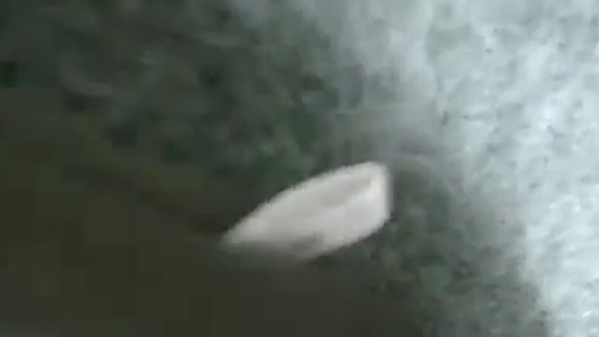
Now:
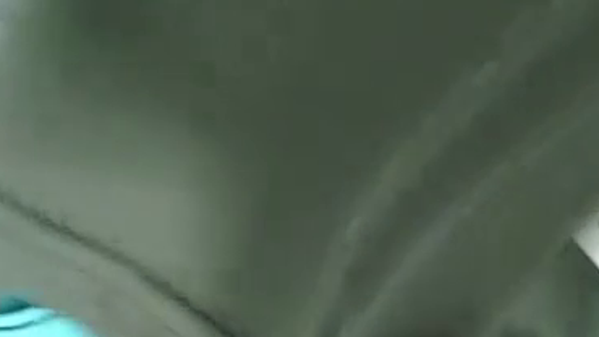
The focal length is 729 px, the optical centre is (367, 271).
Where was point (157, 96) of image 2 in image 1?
out of view
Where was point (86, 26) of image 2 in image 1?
out of view
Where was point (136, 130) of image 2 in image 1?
out of view
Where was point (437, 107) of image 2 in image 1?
out of view
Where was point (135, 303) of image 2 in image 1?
out of view
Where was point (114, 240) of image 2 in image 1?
out of view
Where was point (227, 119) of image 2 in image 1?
out of view
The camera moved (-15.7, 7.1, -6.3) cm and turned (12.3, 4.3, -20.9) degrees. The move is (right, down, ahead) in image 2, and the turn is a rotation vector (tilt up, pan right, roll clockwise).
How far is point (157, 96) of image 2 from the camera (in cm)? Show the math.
Same point in image 1: out of view, so can't triangulate
Depth: about 15.8 cm
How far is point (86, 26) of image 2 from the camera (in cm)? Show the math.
Same point in image 1: out of view, so can't triangulate
Depth: about 15.8 cm
